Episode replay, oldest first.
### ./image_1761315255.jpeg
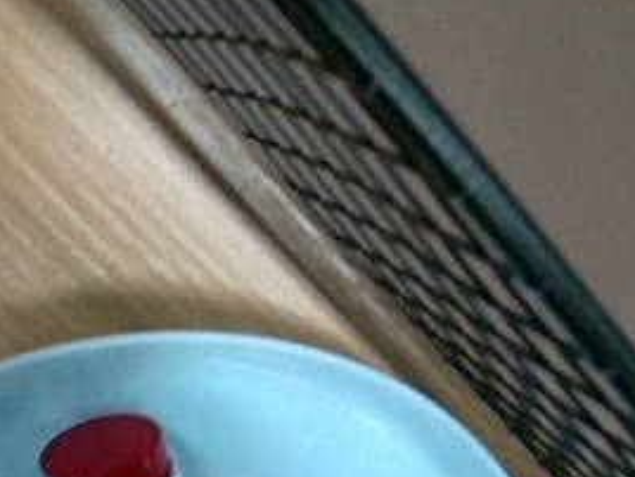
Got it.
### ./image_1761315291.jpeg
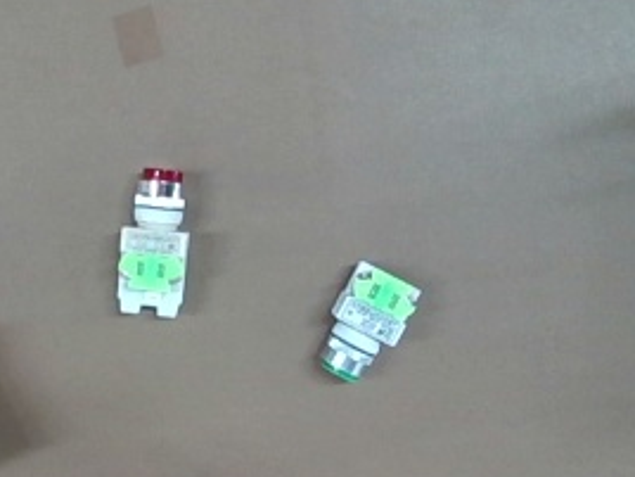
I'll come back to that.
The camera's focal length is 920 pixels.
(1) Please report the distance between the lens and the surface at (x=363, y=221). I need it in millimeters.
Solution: I'd estimate 543 millimeters.
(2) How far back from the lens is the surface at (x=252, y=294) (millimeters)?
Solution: Its depth is about 540 millimeters.
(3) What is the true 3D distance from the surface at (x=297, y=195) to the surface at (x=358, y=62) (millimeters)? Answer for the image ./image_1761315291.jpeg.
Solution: ~81 millimeters
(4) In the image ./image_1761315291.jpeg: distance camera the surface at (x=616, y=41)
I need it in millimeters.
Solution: 550 millimeters, roughly.
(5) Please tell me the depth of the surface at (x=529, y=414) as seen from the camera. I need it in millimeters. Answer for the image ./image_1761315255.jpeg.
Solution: Its depth is about 177 millimeters.
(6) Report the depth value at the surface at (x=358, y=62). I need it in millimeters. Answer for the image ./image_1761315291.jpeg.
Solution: It's 539 millimeters away.
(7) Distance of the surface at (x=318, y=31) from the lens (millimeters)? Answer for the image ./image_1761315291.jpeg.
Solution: It's 537 millimeters away.
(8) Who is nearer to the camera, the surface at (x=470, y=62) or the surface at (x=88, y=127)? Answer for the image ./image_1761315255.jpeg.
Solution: The surface at (x=88, y=127), it seems.
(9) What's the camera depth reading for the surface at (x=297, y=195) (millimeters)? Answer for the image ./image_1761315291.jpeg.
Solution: Depth: 539 millimeters.
